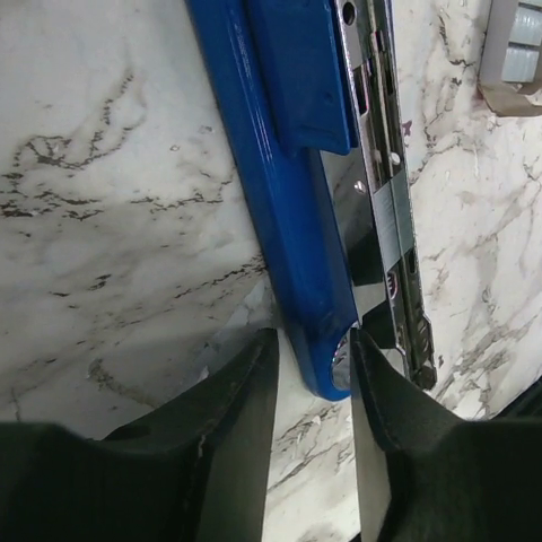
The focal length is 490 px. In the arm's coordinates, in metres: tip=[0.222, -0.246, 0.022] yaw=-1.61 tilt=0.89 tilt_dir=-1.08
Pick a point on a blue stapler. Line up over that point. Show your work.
Blue stapler: pixel (300, 53)
Going straight down, the gripper lands at: (309, 336)
Offset right in the image ≈ -0.014 m
Offset up in the image ≈ 0.080 m
Image right, in the arm's axes = (cos(yaw), sin(yaw)) = (cos(-1.61), sin(-1.61)) = (-0.039, -0.999)
Image up, in the arm's axes = (-sin(yaw), cos(yaw)) = (0.999, -0.039)
Move = offset right × image right + offset up × image up = -0.014 × (-0.039, -0.999) + 0.080 × (0.999, -0.039) = (0.080, 0.011) m
Target = tip + move = (0.222, -0.246) + (0.080, 0.011) = (0.302, -0.235) m
Distance to move = √(0.080² + 0.011²) = 0.081 m
Lined up already (within 0.02 m)? 0.081 ≥ 0.02, so no
